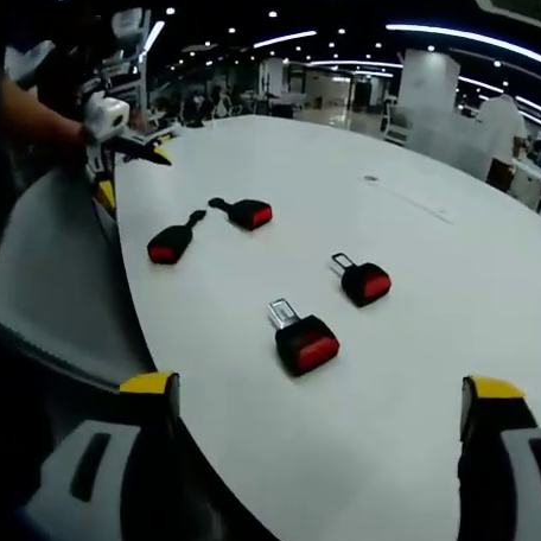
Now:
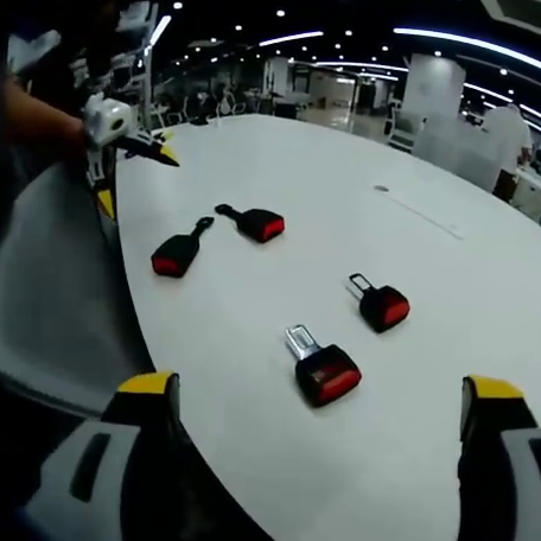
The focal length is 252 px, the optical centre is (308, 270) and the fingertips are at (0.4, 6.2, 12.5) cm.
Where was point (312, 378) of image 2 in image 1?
[291, 346]
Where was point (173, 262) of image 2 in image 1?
[168, 250]
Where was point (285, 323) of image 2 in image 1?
[268, 299]
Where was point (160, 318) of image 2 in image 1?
[156, 303]
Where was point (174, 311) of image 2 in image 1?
[168, 294]
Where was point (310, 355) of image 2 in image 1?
[289, 325]
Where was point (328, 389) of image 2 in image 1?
[305, 356]
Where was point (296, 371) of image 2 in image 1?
[276, 341]
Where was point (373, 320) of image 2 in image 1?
[353, 295]
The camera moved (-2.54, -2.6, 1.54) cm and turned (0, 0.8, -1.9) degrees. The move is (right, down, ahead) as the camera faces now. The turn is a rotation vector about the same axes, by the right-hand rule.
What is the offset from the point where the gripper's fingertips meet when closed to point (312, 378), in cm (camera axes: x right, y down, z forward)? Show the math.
Same point in image 1: (291, 346)
Lens distortion: too large to triangulate
Estimated depth ≈ 20.9 cm
Right of the camera ≈ 0.4 cm
Down from the camera ≈ 9.6 cm
From the fingertips = (right, down, depth) - fingertips = (0.4, 9.6, 20.9) - (0.4, 6.2, 12.5) = (0.0, 3.4, 8.4) cm
Between the fingers? no
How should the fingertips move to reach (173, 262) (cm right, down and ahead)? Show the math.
Same point in image 1: (168, 250)
Lens distortion: too large to triangulate
Estimated depth ≈ 30.5 cm
Right of the camera ≈ -18.1 cm
Down from the camera ≈ -1.0 cm
From the fingertips = (right, down, depth) - fingertips = (-18.1, -1.0, 30.5) - (0.4, 6.2, 12.5) = (-18.5, -7.2, 18.0) cm
Between the fingers? no
